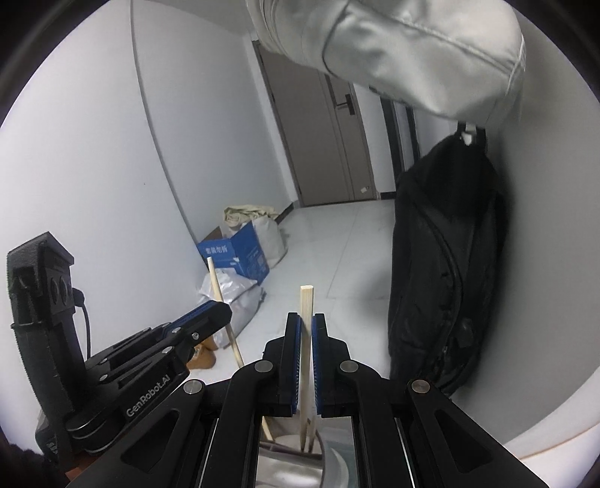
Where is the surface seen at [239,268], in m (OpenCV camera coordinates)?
(-0.377, 0.050, 1.253)

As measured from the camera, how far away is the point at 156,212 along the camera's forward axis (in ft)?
3.313

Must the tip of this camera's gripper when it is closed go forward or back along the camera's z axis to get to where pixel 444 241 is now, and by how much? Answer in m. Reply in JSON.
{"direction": "forward", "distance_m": 0.065}

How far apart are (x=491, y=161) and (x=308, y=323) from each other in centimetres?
25.4

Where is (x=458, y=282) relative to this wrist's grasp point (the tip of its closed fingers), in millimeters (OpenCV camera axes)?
(144, -15, 57)

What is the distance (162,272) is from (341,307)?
0.939 metres

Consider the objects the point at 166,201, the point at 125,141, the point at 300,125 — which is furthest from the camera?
the point at 300,125

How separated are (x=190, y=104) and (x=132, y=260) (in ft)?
3.504

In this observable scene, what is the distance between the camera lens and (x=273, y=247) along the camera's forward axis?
1526mm

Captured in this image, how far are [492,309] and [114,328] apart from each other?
1277 mm

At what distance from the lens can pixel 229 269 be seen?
4.147 ft

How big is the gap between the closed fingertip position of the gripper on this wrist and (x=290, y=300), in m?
1.107

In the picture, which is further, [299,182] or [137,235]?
[299,182]

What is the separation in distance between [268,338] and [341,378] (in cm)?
101.6

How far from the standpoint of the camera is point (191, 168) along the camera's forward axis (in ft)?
3.992

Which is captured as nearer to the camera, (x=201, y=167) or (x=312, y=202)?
(x=201, y=167)

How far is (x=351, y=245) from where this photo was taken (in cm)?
154.8

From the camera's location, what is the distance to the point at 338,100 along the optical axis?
68.62 inches

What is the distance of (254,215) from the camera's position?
1.408 meters

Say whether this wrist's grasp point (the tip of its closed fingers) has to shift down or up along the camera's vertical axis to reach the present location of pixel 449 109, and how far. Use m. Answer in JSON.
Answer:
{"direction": "up", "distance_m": 0.138}

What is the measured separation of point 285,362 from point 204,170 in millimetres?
1538

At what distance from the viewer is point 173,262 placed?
1.112m

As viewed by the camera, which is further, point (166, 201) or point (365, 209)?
point (365, 209)

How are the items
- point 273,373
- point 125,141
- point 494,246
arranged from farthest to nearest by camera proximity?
1. point 125,141
2. point 494,246
3. point 273,373

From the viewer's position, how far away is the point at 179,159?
1120 mm

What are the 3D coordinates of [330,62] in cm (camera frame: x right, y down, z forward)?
(1.8, -14.9, 12.7)

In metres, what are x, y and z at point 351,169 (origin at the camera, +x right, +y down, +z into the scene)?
(0.429, -0.881, 2.114)
